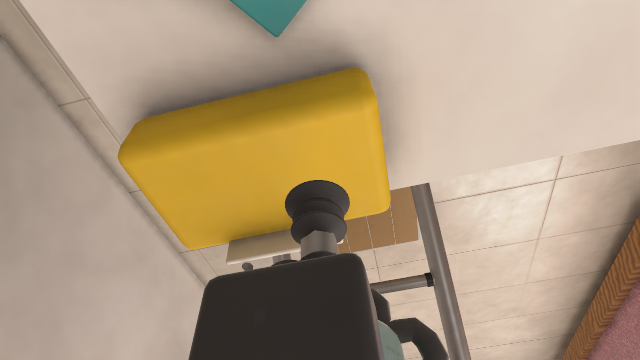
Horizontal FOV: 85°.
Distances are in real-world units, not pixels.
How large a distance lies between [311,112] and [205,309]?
0.205 meters

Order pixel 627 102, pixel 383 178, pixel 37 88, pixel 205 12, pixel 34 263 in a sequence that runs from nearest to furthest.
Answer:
pixel 205 12 → pixel 383 178 → pixel 627 102 → pixel 34 263 → pixel 37 88

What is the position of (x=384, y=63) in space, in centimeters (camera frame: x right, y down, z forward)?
(5.4, -9.7, 29.3)

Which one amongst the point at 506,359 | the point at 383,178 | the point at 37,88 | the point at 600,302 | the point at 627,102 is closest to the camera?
the point at 383,178

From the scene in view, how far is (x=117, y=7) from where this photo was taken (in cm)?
25.5

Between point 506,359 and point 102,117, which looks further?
point 506,359

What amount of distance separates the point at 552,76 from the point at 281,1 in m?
0.242

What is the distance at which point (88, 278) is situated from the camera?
1.116 meters

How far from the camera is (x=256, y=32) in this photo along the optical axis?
272 mm

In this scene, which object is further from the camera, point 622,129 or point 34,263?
point 34,263

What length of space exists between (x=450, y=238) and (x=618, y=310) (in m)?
1.060

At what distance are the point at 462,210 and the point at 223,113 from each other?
1484mm

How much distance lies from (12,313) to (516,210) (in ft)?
5.917

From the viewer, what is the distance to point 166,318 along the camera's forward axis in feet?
4.811

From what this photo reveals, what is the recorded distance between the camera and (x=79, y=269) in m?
1.089

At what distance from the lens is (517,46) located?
0.290 m

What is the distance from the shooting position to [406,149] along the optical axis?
0.353 metres

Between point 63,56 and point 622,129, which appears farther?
point 622,129

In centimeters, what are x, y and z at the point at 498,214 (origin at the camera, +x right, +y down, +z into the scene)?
(81.0, 15.7, 159.5)

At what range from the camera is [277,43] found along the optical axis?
0.911 feet

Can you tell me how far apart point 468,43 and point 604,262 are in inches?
86.96

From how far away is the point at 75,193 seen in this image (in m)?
1.134

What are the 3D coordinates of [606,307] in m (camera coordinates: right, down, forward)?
(1.535, 0.683, 1.883)
